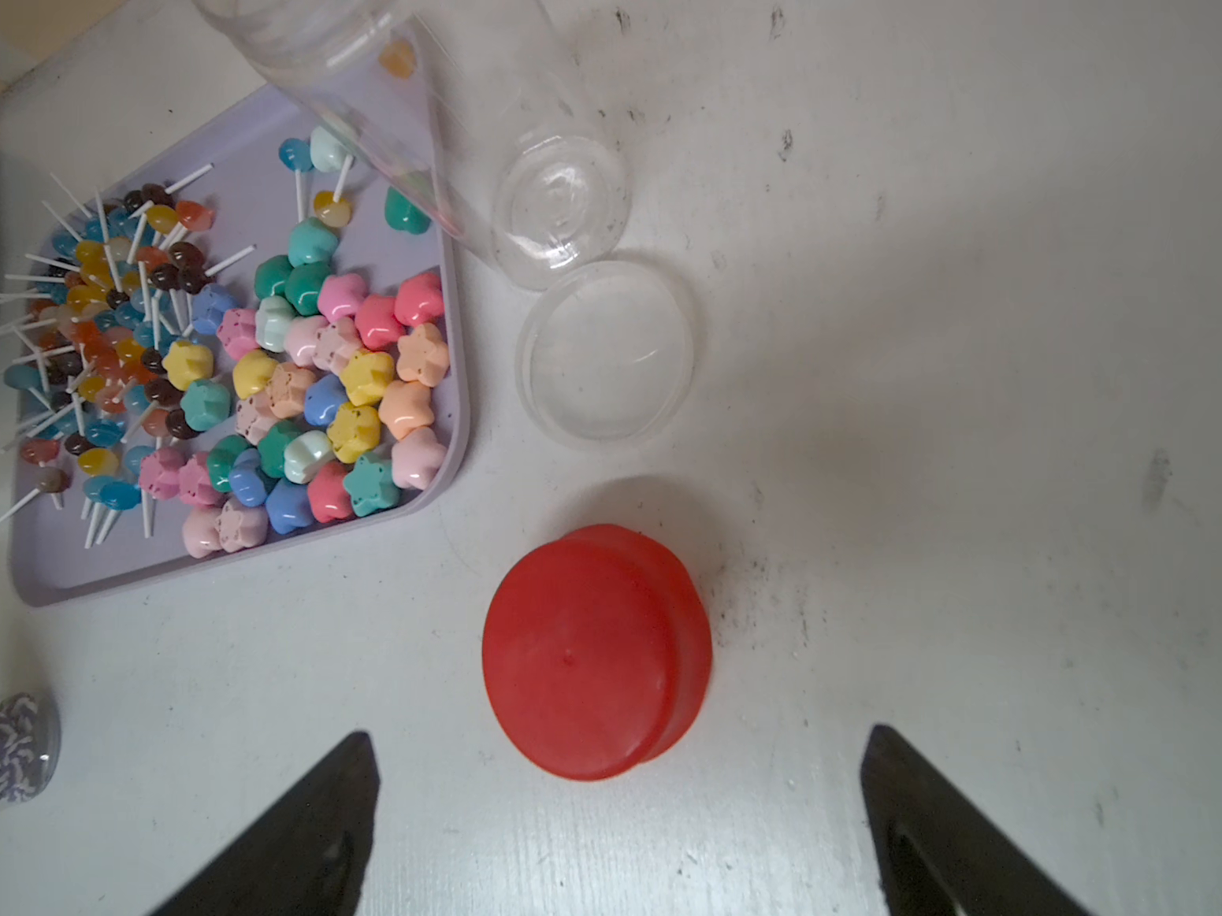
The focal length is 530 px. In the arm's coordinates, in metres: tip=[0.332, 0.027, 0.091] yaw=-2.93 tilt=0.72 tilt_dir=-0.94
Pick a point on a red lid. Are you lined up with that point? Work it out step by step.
Red lid: pixel (594, 650)
Where the gripper would land, going straight down: (676, 697)
Error right in the picture ~ -0.024 m
Error up in the picture ~ 0.011 m
Picture right, in the arm's axes = (cos(yaw), sin(yaw)) = (cos(-2.93), sin(-2.93)) = (-0.978, -0.210)
Picture up, in the arm's axes = (-sin(yaw), cos(yaw)) = (0.210, -0.978)
Move = error right * picture right + error up * picture up = -0.024 * (-0.978, -0.210) + 0.011 * (0.210, -0.978) = (0.026, -0.006) m
New position = tip + move = (0.332, 0.027) + (0.026, -0.006) = (0.358, 0.021) m
Distance to move = sqrt(0.026**2 + (-0.006)**2) = 0.027 m
Lined up (within 0.02 m)? 0.027 >= 0.02, so no
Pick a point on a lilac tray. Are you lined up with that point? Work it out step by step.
Lilac tray: pixel (105, 565)
Where the gripper would land, going straight down: (676, 697)
Error right in the picture ~ -0.317 m
Error up in the picture ~ 0.031 m
Picture right, in the arm's axes = (cos(yaw), sin(yaw)) = (cos(-2.93), sin(-2.93)) = (-0.978, -0.210)
Picture up, in the arm's axes = (-sin(yaw), cos(yaw)) = (0.210, -0.978)
Move = error right * picture right + error up * picture up = -0.317 * (-0.978, -0.210) + 0.031 * (0.210, -0.978) = (0.317, 0.036) m
New position = tip + move = (0.332, 0.027) + (0.317, 0.036) = (0.649, 0.063) m
Distance to move = sqrt(0.317**2 + 0.036**2) = 0.319 m
Lined up (within 0.02 m)? 0.319 >= 0.02, so no
